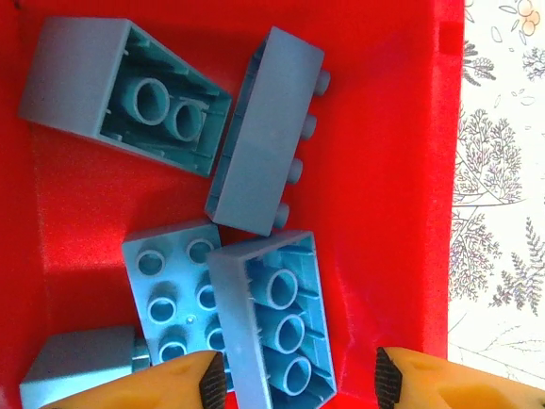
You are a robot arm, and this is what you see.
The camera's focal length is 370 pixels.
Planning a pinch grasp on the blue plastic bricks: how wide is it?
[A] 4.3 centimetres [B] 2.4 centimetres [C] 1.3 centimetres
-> [B]
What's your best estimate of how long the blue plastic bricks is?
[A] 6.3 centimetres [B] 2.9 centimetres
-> [A]
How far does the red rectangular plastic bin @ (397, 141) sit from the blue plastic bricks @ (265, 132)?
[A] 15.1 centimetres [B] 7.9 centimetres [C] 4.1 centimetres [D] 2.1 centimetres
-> [C]
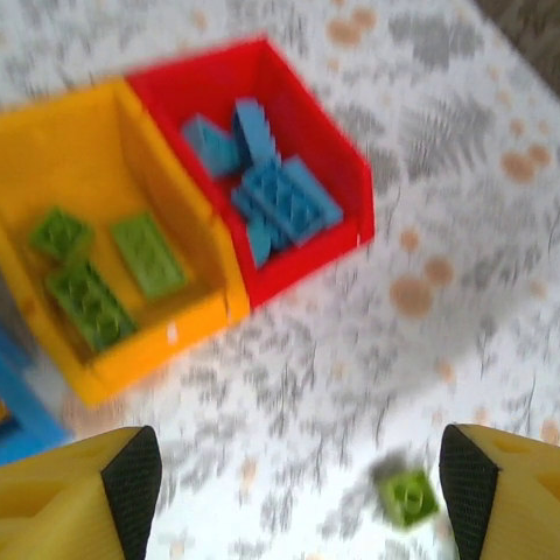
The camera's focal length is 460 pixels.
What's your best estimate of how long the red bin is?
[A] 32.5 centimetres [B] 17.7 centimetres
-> [B]
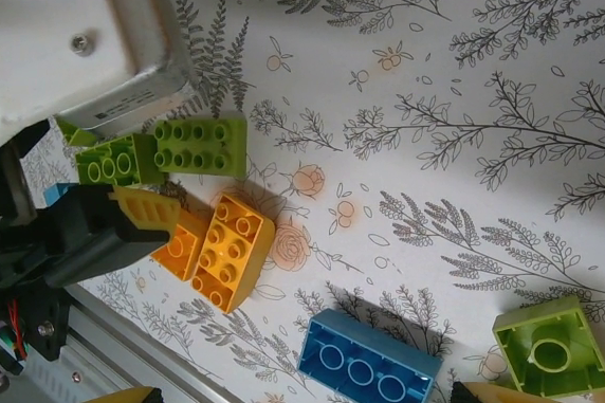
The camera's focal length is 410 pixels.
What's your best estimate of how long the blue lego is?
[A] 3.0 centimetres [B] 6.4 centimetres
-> [B]
